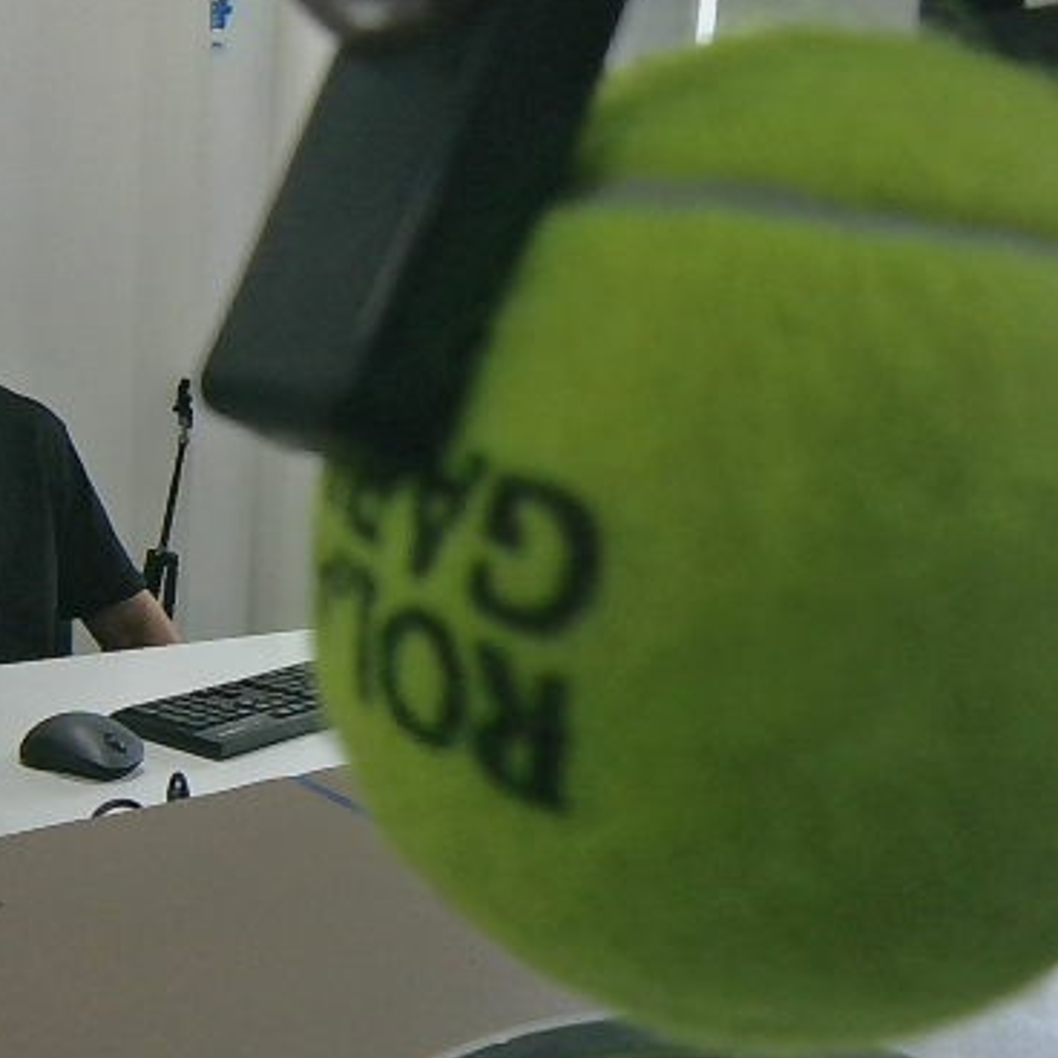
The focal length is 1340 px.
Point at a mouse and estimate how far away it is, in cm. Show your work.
Position in the image: (73, 743)
Edges: (26, 733), (142, 754)
Apparent span = √((142 − 26)² + (754 − 733)²) = 118 px
True span ≈ 9.4 cm
Depth = focal length × true span ÷ apparent span = 1340 × 9.4 ÷ 118 = 106.7 cm
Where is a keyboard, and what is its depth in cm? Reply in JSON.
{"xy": [245, 714], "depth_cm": 124.3}
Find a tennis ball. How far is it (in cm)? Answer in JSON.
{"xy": [809, 651], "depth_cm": 10.3}
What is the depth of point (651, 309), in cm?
10.4
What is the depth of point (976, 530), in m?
0.099
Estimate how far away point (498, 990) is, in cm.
59.1
